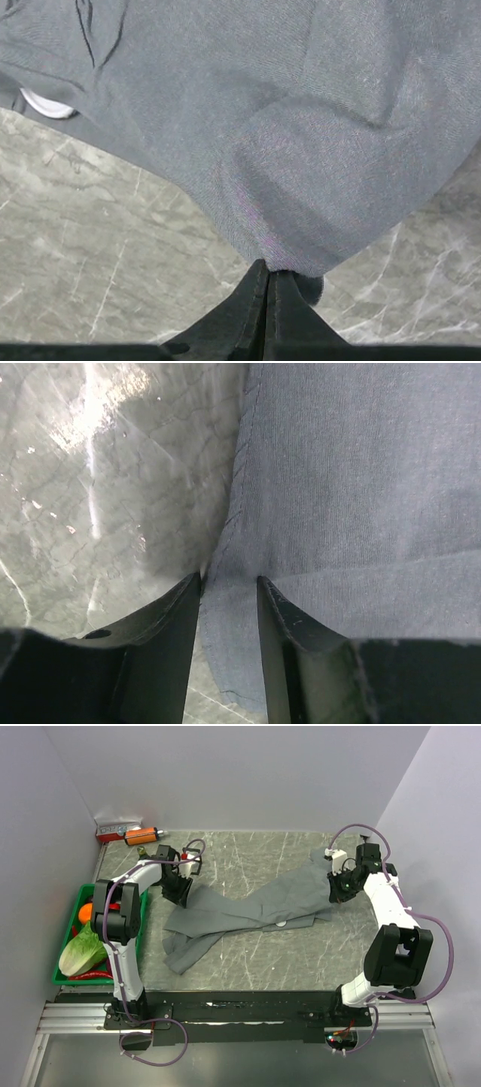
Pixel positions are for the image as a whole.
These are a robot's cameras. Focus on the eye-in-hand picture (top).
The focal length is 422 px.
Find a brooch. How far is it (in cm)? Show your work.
Location: (46, 104)
Endpoints: (22, 96), (69, 116)
Size in pixels = sqrt((69 - 22)**2 + (116 - 96)**2) = 51 px
Actual size ~ 3.2 cm
Depth = focal length * actual size / size in pixels = 422 * 3.2 / 51 = 26.5 cm
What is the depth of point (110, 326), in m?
0.314
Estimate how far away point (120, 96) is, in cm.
24.5
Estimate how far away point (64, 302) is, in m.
0.311
